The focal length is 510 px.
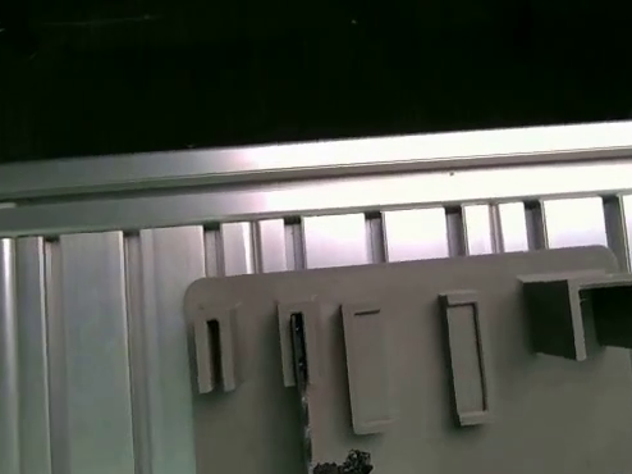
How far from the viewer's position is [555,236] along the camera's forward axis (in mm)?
254

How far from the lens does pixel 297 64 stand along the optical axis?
1042 mm

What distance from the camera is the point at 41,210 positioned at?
0.241 m

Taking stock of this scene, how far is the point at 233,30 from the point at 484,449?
1001 millimetres

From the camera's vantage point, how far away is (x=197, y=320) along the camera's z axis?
213 millimetres

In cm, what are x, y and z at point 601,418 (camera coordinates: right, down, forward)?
(13.5, 8.6, 23.9)

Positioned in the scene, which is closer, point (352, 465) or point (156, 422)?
point (352, 465)

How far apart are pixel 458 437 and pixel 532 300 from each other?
0.239 feet

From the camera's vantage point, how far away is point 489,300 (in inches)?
9.56

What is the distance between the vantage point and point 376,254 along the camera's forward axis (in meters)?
0.251

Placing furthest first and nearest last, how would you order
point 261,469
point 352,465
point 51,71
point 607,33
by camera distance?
1. point 607,33
2. point 51,71
3. point 261,469
4. point 352,465

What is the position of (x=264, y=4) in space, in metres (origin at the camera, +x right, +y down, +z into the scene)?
(-0.108, -0.483, 1.070)

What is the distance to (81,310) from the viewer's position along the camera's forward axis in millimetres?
238

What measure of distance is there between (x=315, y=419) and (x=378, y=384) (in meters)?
0.034

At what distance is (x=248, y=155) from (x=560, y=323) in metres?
0.160

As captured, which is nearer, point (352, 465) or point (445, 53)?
point (352, 465)

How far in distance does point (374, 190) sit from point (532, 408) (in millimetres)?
128

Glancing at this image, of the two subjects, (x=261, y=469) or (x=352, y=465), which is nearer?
(x=352, y=465)

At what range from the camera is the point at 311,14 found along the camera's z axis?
3.511ft

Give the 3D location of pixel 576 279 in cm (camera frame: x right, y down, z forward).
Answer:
(10.6, 1.8, 21.0)

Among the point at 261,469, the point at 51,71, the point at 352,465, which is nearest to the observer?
the point at 352,465

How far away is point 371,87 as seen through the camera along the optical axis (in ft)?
3.399

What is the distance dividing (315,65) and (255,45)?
13.1cm
